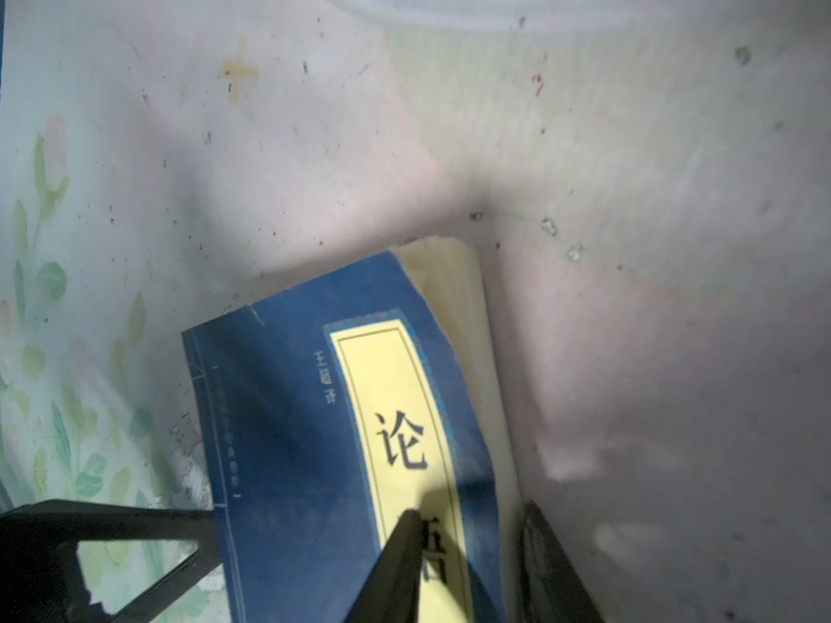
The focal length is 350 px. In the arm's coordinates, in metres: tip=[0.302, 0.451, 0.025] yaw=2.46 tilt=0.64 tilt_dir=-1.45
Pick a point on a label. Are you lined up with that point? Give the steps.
Label: at (390, 420)
Going straight down, the gripper lands at: (462, 527)
Error right in the picture ≈ -0.017 m
Error up in the picture ≈ 0.027 m
Picture right, in the arm's axes = (cos(yaw), sin(yaw)) = (cos(2.46), sin(2.46)) = (-0.777, 0.630)
Picture up, in the arm's axes = (-sin(yaw), cos(yaw)) = (-0.630, -0.777)
Move = error right × picture right + error up × picture up = -0.017 × (-0.777, 0.630) + 0.027 × (-0.630, -0.777) = (-0.004, -0.032) m
Goal = tip + move = (0.302, 0.451) + (-0.004, -0.032) = (0.298, 0.419) m
Distance to move = √((-0.004)² + (-0.032)²) = 0.032 m
Lined up (within 0.02 m)? 0.032 ≥ 0.02, so no
